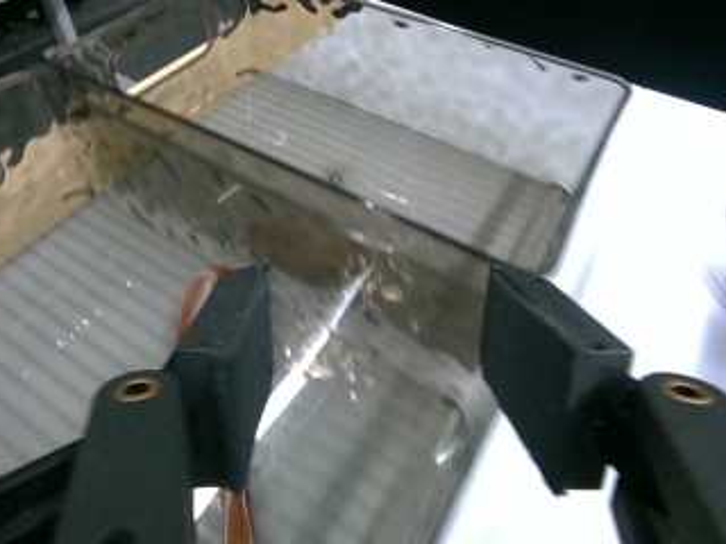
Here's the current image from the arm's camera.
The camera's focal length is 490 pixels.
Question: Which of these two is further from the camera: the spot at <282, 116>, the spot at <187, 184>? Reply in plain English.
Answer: I'd go with the spot at <282, 116>.

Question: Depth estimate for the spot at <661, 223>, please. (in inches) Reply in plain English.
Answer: Roughly 12.0 inches.

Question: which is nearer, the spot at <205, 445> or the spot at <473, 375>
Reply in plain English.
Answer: Going with the spot at <205, 445>.

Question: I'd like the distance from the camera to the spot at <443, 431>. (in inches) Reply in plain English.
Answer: The spot at <443, 431> sits about 8.4 inches away.

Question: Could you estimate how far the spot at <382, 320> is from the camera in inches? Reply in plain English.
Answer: The camera is 8.8 inches from the spot at <382, 320>.

